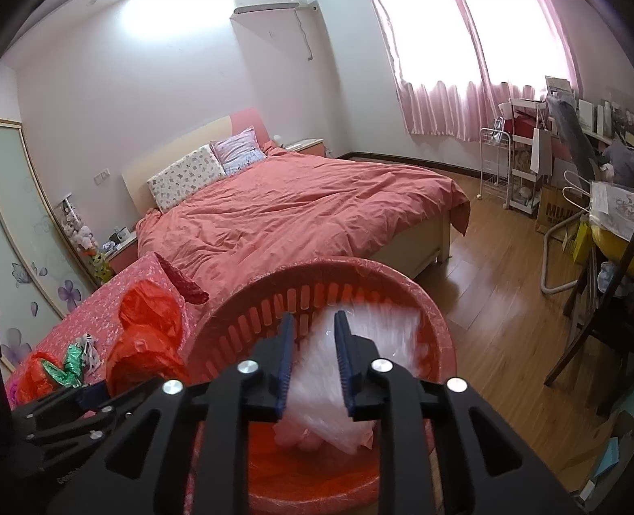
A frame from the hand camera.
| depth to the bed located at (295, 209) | 1067 mm |
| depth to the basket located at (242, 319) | 308 mm |
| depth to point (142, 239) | 1527 mm |
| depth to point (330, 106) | 2695 mm |
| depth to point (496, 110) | 1271 mm |
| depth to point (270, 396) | 68 mm |
